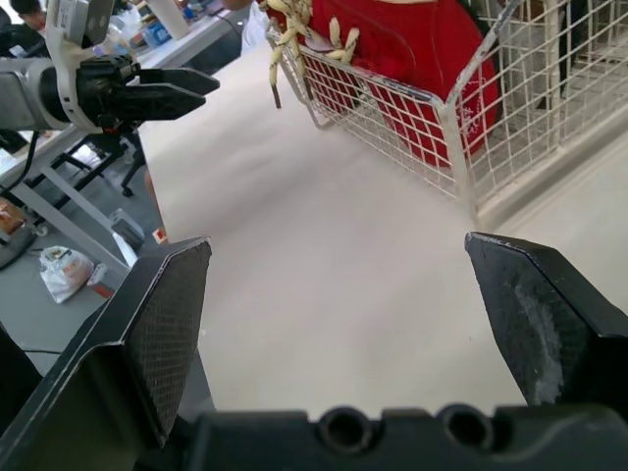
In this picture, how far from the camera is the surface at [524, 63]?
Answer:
Roughly 19.1 centimetres
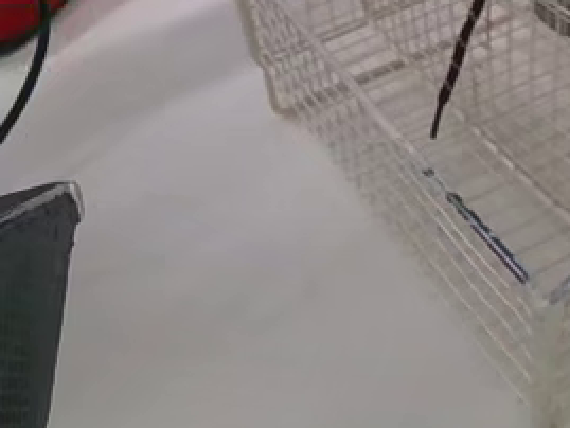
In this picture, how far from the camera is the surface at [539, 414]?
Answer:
Roughly 27.6 centimetres
